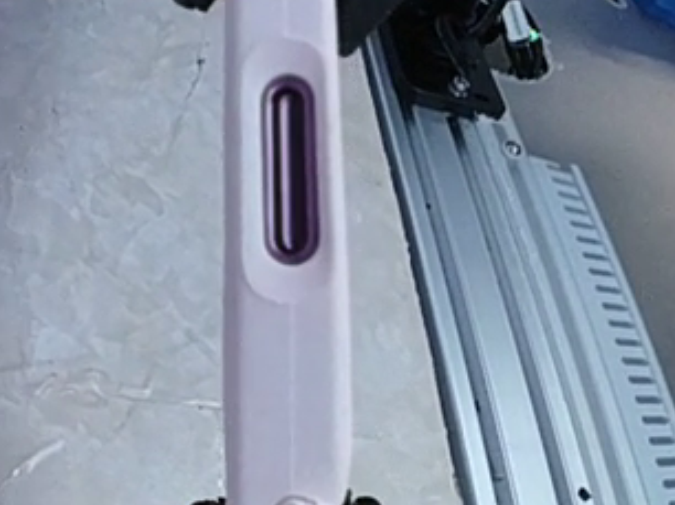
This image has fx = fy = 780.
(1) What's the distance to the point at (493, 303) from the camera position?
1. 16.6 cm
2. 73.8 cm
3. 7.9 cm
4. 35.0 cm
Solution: 4
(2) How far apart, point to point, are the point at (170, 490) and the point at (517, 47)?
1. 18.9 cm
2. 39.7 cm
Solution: 2
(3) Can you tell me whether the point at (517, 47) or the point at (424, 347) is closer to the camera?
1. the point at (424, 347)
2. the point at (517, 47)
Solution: 1
